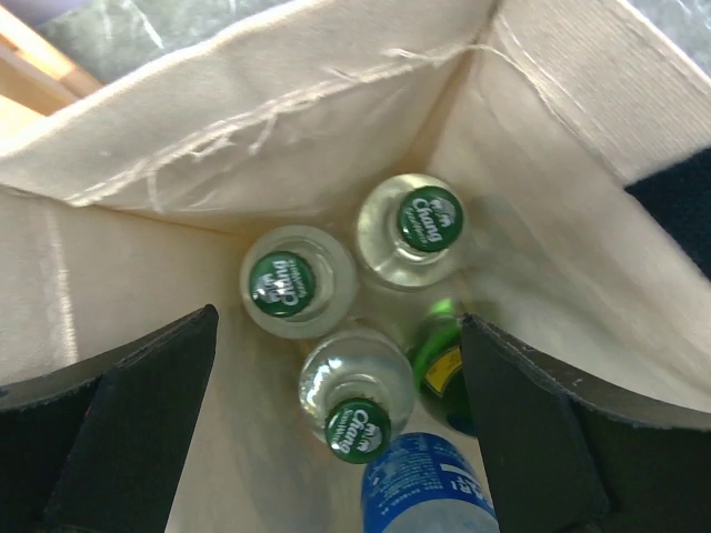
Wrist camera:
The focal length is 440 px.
If a horizontal line sweeps up the photo from its bottom edge, which would it touch first, the blue-capped plastic bottle at (420, 488) or the green-capped bottle at (297, 278)?
The blue-capped plastic bottle
If I'm looking into the lens and want the green-capped bottle at (297, 278) moved next to the blue-capped plastic bottle at (420, 488), do I move it to my right or left?
Left
Ranking the objects by how close they appear to the image's bottom edge, closest first, does the green-capped bottle at (297, 278) rank above the blue-capped plastic bottle at (420, 488)?
No
If my eyes are on the blue-capped plastic bottle at (420, 488) and I'm where the camera is, should I glance right or left to spot the green-capped bottle at (297, 278)?
Left
